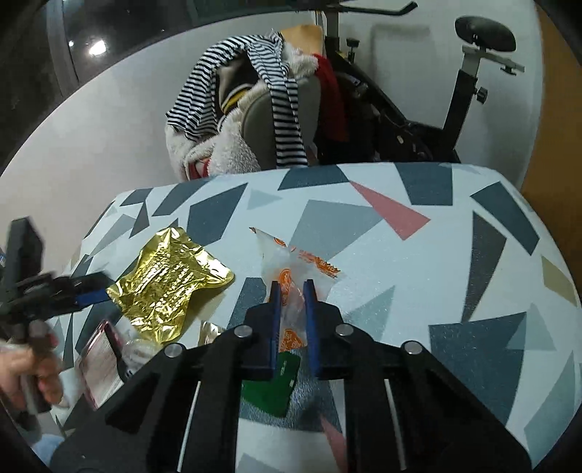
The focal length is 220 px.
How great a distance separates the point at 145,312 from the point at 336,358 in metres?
0.219

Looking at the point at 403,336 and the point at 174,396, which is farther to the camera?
the point at 403,336

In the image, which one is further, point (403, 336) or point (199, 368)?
point (403, 336)

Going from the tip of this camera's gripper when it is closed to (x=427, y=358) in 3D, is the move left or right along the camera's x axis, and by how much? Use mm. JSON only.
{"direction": "right", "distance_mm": 45}

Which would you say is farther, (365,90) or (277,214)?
(365,90)

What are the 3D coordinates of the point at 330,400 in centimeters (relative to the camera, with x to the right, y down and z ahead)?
(2.9, 12.4, 13.1)

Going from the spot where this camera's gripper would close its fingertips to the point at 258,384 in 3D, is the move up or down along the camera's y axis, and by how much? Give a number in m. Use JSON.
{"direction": "down", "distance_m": 0.074}

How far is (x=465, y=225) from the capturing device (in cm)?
20.9

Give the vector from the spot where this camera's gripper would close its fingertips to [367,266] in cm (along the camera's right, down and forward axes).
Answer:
(7.3, -0.4, 8.0)

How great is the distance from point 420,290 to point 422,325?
3.4 centimetres

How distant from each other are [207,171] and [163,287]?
1.660ft

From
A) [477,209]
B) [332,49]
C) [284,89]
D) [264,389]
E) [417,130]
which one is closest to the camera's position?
[264,389]

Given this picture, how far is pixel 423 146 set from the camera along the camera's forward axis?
2.101ft

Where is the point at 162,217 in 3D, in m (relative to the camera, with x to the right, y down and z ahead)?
(-0.242, -0.029, 0.371)

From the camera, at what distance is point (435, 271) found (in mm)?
183

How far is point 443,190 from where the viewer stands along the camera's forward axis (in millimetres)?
258

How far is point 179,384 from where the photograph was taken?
0.171 feet

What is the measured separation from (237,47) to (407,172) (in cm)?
60.2

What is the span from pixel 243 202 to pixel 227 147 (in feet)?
0.822

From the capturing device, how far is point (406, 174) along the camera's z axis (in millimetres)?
302

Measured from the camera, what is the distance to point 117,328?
210 millimetres

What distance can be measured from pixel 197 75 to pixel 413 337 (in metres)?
0.912

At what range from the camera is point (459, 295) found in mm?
157

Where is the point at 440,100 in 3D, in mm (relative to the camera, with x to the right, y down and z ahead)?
(642, -573, 678)

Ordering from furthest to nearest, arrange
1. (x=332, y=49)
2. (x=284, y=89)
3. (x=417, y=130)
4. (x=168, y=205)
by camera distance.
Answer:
(x=332, y=49), (x=417, y=130), (x=284, y=89), (x=168, y=205)

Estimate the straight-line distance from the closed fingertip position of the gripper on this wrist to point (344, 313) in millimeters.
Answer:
76

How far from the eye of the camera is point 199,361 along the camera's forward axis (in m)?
0.065
